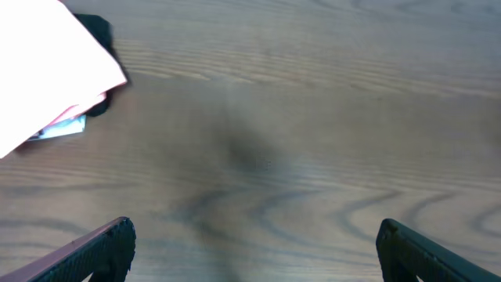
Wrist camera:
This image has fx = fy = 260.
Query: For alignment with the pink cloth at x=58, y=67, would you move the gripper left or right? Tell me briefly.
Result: Left for the pink cloth at x=58, y=67.
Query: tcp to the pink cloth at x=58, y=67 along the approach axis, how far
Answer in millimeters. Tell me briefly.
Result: Around 278 mm forward.
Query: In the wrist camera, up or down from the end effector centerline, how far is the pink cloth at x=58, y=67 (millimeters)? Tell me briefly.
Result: Roughly 12 mm up.
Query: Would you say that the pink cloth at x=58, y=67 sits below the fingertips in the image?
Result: No.
